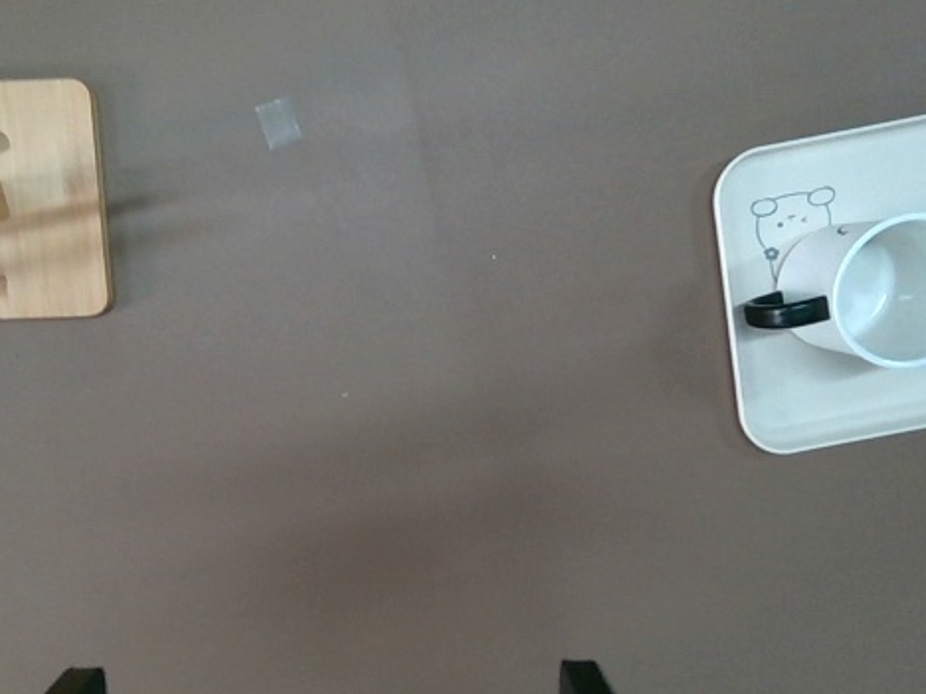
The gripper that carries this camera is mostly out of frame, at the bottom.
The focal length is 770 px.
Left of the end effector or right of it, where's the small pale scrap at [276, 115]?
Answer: left
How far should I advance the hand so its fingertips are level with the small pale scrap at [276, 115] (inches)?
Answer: about 15.0 in
